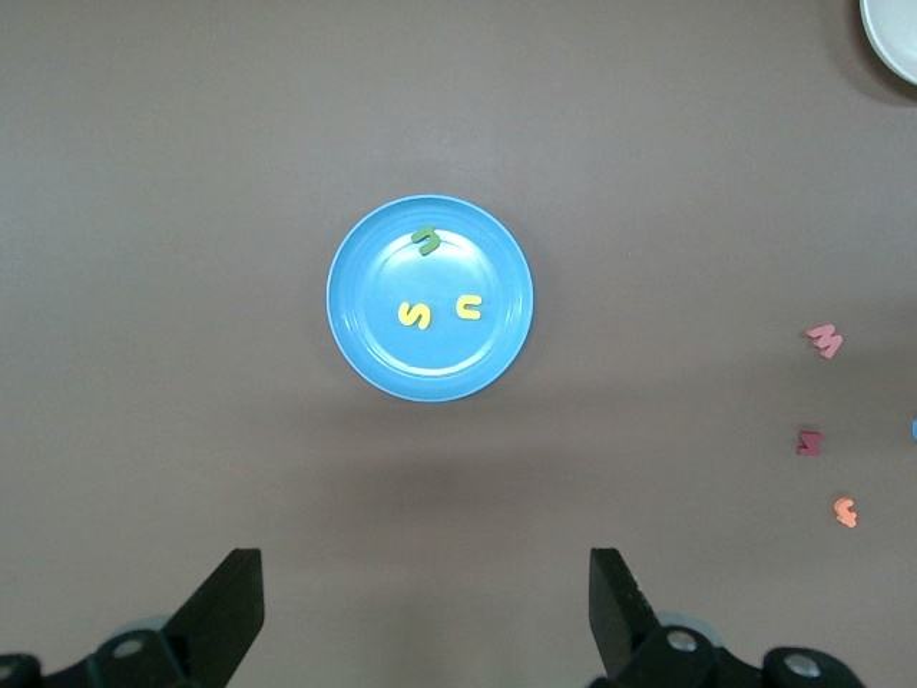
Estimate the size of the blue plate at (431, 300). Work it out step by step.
Actual span ~ 19.6 cm
Edges: (429, 195), (429, 400)
Span in the image = 400 - 195 = 205 px
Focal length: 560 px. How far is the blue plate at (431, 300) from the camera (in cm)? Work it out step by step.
Distance from the camera = focal length * actual span / span in the image = 560 * 19.6 / 205 = 53.5 cm
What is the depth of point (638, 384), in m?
0.568
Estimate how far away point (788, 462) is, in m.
0.580
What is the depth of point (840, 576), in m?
0.598
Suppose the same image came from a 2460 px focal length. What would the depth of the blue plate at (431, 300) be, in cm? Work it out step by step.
Distance from the camera = focal length * actual span / span in the image = 2460 * 19.6 / 205 = 235.2 cm
